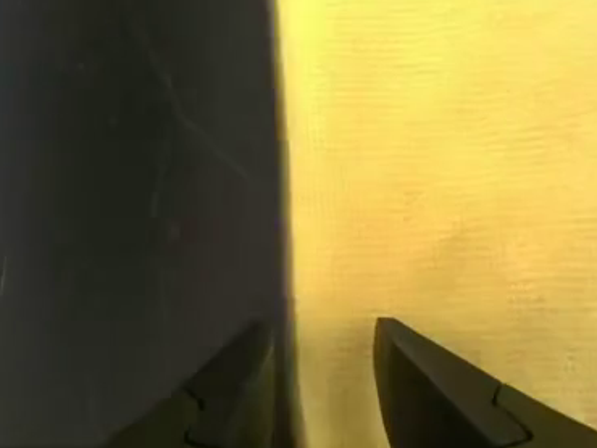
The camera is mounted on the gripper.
According to the wrist camera, the yellow towel seen at 538,102 sits relative to the claw's center line at 1.9 inches up.
The left/right displacement of the yellow towel seen at 538,102 relative to the tool tip is 2.0 inches to the right.
Projected onto the approach axis, the distance from the fingertips to the yellow towel seen at 538,102 comes to 1.2 inches.
